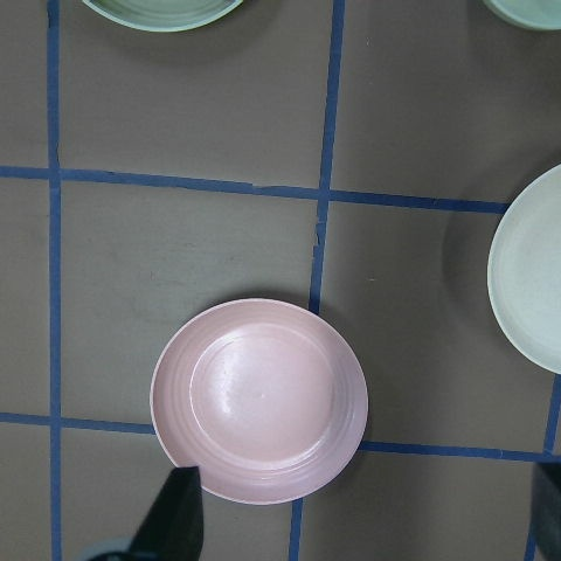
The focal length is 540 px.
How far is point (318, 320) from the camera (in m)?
0.495
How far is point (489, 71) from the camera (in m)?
0.470
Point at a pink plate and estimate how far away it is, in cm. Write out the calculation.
Pixel: (260, 394)
Endpoints: (177, 334), (342, 467)
Apparent span = √((342 − 177)² + (467 − 334)²) = 212 px
Physical span ≈ 20.0 cm
Depth = focal length × physical span ÷ apparent span = 540 × 20.0 ÷ 212 = 50.9 cm
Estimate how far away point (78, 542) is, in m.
0.552
